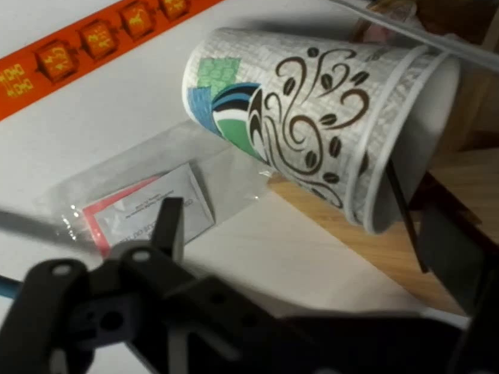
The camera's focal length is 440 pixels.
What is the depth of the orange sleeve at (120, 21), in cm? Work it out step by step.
Real span ≈ 2.8 cm
Edge pixels: (112, 4), (133, 48)
Span in pixels = sqrt((133 - 112)^2 + (48 - 4)^2) = 49 px
Distance from the camera = focal length * real span / span in pixels = 440 * 2.8 / 49 = 25.1 cm
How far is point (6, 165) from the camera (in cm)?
23.4
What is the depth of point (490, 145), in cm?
17.3
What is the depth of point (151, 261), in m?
0.11
